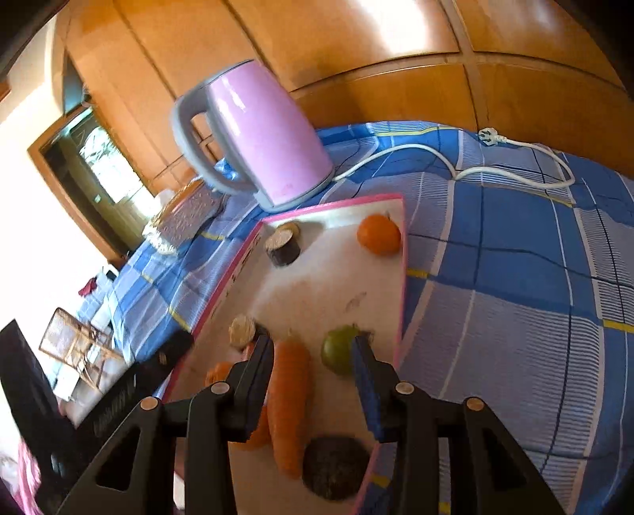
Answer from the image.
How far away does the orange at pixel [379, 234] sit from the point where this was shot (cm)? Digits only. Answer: 20.2
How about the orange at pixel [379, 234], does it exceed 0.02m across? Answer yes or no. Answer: Yes.
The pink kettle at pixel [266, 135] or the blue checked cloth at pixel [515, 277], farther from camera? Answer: pink kettle
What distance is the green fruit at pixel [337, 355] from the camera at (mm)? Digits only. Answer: 147
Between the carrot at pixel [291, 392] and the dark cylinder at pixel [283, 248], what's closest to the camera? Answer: carrot
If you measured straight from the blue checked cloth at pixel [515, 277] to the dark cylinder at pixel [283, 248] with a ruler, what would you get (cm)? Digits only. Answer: 22.8
